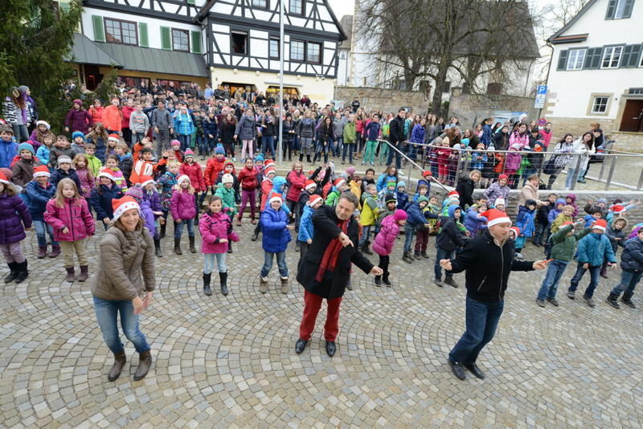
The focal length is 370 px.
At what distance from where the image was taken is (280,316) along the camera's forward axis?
18.2 ft

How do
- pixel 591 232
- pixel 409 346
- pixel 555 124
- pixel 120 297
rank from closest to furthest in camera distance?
pixel 120 297 → pixel 409 346 → pixel 591 232 → pixel 555 124

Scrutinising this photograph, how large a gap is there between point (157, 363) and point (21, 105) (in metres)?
9.03

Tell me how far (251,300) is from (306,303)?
5.41 ft

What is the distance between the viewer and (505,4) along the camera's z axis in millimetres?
22109

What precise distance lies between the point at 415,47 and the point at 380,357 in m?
23.5

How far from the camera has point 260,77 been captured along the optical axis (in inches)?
1059

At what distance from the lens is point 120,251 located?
3.55m

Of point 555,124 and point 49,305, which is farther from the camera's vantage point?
point 555,124

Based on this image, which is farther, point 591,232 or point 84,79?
point 84,79

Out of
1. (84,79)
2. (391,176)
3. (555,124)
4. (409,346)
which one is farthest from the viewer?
(555,124)

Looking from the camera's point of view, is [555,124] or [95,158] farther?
[555,124]

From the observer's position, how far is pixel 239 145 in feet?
48.9

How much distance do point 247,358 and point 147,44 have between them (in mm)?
26371

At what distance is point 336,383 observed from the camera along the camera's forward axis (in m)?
4.24

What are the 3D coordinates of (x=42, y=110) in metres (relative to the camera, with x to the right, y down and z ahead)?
(-7.69, -2.86, 10.29)

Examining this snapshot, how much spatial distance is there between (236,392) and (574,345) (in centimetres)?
510

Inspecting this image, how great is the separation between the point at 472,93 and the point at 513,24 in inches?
197

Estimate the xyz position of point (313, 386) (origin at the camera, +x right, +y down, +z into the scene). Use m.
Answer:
(-0.09, 1.91, 4.17)

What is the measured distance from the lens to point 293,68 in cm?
2773

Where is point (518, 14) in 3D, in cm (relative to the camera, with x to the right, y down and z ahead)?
(1210, -1229, 2292)

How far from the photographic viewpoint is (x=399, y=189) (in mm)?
8953

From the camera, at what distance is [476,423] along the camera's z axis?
153 inches
